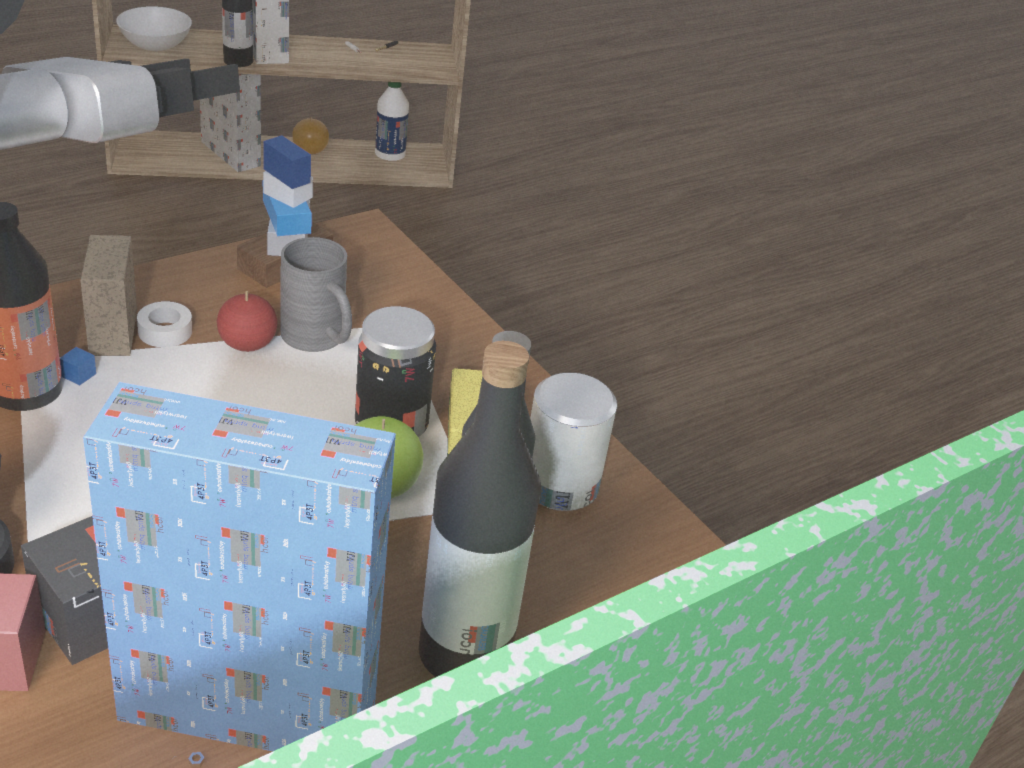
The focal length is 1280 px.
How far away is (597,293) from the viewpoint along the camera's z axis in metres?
2.56

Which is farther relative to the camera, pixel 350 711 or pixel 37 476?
pixel 37 476

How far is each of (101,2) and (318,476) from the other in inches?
81.17

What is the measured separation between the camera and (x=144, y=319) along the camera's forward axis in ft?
4.28

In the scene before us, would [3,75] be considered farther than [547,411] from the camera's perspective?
No

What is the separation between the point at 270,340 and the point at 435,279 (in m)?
0.23

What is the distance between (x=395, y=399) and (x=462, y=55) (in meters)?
1.61

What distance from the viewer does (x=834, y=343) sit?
252.1 cm

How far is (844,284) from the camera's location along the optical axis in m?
2.70

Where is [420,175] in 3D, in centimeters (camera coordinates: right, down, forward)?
(-20.2, -46.1, 283.8)

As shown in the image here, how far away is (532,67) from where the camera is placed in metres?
3.37

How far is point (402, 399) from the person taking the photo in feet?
3.89

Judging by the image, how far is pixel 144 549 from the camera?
0.83 meters

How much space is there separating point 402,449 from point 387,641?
175mm

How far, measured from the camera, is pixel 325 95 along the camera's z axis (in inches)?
122.34

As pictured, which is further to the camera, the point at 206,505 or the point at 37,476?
the point at 37,476

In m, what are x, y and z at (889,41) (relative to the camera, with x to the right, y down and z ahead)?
(1.118, -1.015, 3.801)

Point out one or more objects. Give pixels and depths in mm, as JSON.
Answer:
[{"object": "box", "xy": [109, 295], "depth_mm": 1235}, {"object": "mug", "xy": [314, 295], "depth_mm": 1280}]
